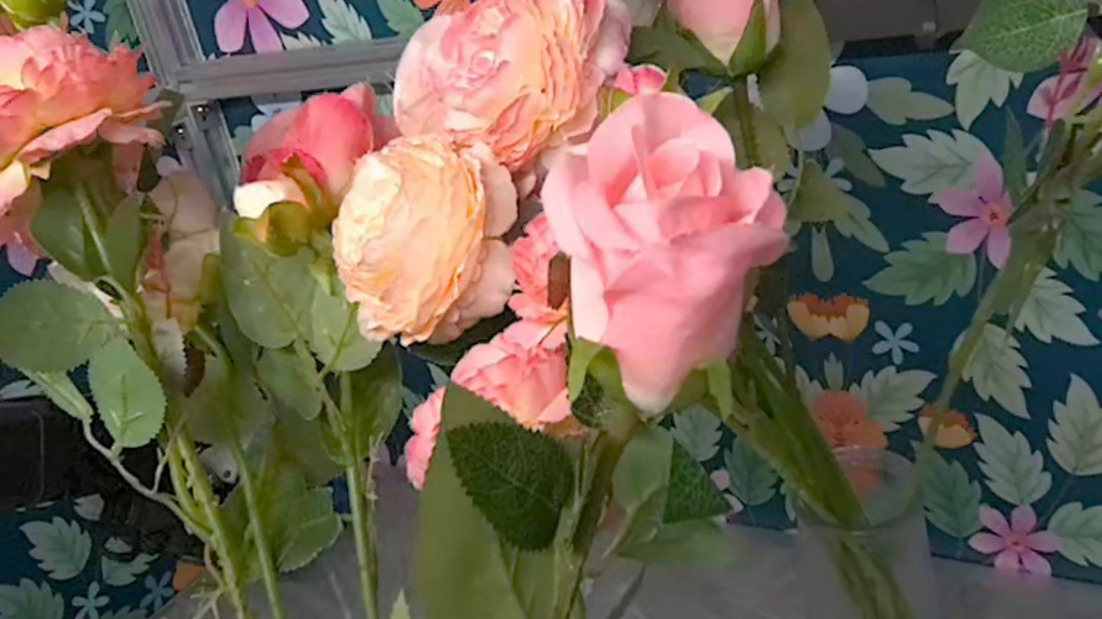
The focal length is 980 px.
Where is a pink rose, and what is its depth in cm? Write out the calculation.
Position in the image: (668, 221)
Edges: (584, 145), (737, 332)
Span in pixels = √((737 − 584)² + (332 − 145)²) = 242 px
True span ≈ 5.2 cm
Distance = focal length × true span ÷ span in pixels = 980 × 5.2 ÷ 242 = 21.1 cm
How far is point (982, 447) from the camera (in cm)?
71.0
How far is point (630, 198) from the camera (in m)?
0.215
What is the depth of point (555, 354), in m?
0.290
